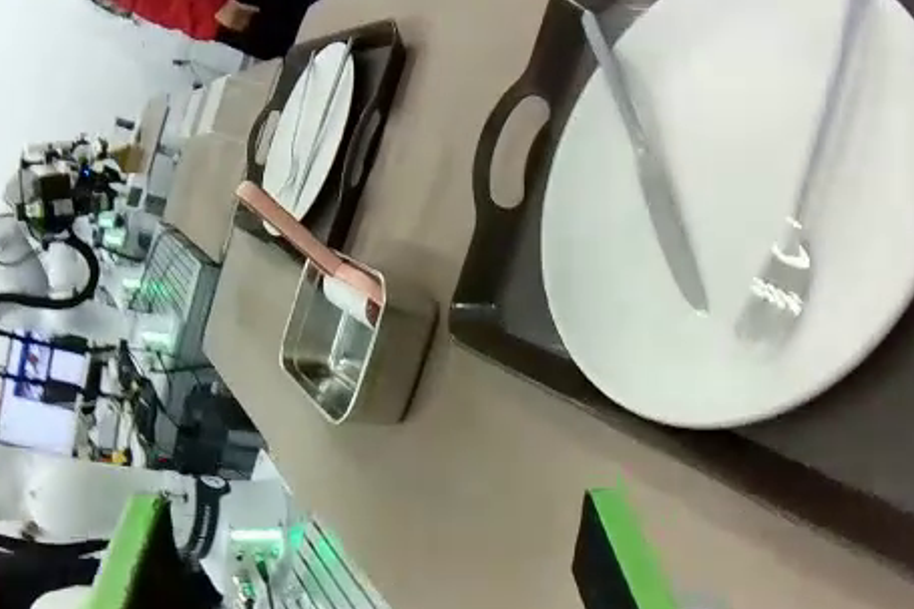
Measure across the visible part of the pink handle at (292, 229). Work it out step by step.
Real span: about 14.6 cm
Edges: (238, 187), (383, 302)
Apparent span = sqrt((383 - 238)^2 + (302 - 187)^2) = 185 px
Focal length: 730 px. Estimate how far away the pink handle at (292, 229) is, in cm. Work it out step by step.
Depth = focal length * real span / apparent span = 730 * 14.6 / 185 = 57.6 cm
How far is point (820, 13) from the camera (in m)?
0.301
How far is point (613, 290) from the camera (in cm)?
40.4
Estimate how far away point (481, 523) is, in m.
0.479
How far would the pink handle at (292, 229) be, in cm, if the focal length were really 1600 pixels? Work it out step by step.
Depth = focal length * real span / apparent span = 1600 * 14.6 / 185 = 126.3 cm
